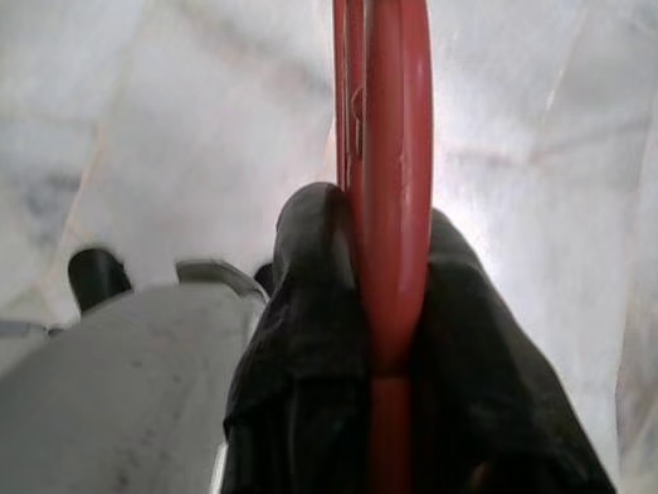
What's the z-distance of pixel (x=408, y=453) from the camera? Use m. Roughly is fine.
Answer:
Roughly 0.06 metres.
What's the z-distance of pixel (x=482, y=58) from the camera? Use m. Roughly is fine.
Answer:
Roughly 0.65 metres.
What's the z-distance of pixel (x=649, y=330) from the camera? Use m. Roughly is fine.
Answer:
Roughly 0.69 metres.
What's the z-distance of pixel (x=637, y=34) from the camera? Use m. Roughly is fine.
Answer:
Roughly 0.66 metres.
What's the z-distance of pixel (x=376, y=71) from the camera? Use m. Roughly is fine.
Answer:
Roughly 0.06 metres.
